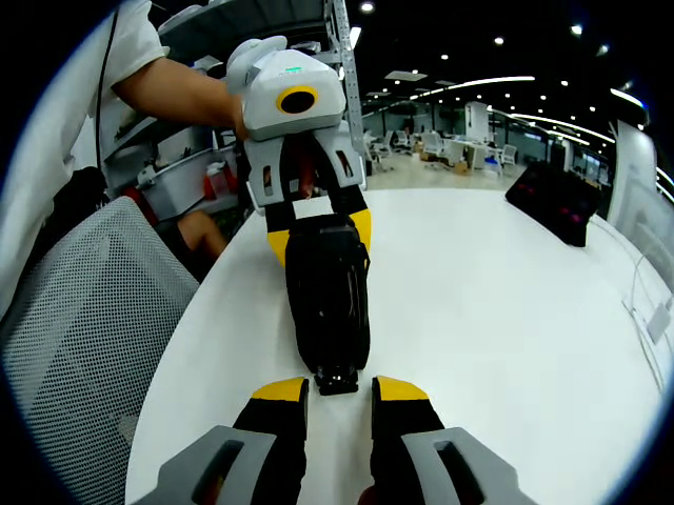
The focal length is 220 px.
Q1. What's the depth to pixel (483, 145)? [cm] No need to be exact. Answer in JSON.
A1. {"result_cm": 305}

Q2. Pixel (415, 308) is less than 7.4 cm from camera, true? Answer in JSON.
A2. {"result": false}

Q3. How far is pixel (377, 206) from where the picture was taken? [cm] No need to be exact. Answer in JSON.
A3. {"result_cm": 39}

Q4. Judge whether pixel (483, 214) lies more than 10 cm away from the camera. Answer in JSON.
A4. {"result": true}

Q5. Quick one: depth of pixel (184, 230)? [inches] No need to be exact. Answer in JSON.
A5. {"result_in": 34}

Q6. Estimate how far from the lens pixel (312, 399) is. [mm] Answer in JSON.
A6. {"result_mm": 126}

